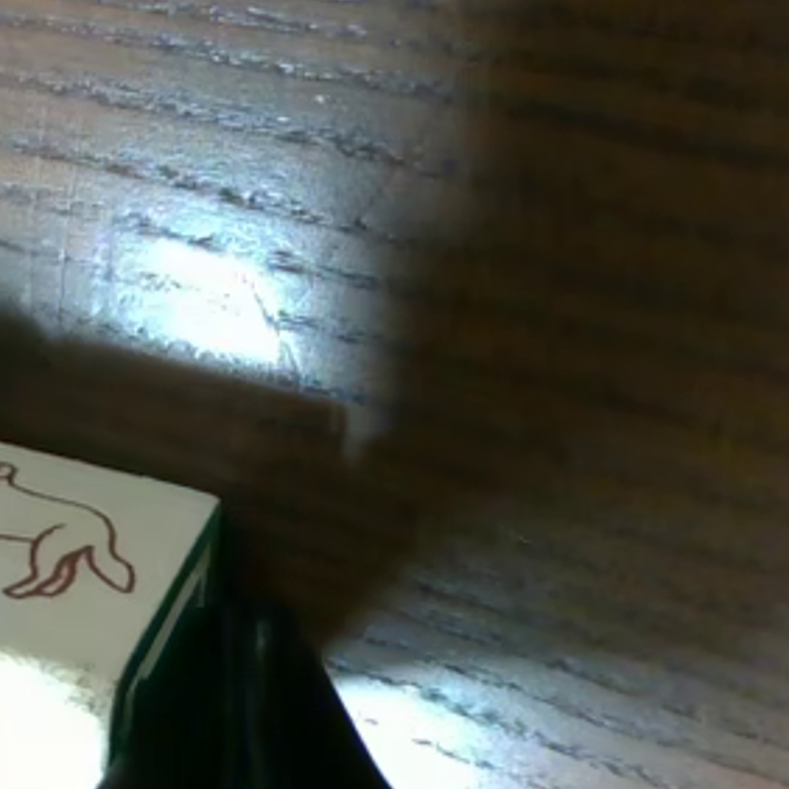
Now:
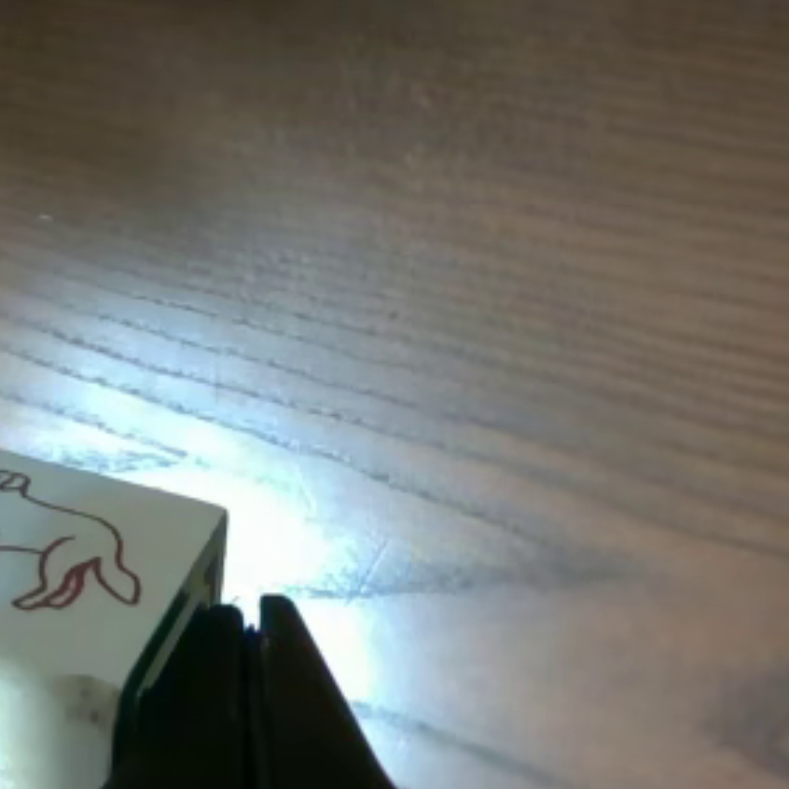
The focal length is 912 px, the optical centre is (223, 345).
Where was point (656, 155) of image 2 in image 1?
out of view
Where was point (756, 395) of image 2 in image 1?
out of view
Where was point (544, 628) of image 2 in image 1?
out of view
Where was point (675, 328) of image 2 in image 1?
out of view
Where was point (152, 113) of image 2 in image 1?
out of view
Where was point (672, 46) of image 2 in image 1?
out of view
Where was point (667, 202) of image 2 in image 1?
out of view
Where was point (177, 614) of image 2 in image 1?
on the gripper
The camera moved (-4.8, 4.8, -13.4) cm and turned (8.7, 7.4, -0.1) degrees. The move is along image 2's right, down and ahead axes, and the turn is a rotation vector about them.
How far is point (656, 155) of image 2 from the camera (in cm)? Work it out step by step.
Same point in image 1: out of view, so can't triangulate
Depth ≈ 20.4 cm
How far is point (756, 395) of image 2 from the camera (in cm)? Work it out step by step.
Same point in image 1: out of view, so can't triangulate
Depth ≈ 21.0 cm
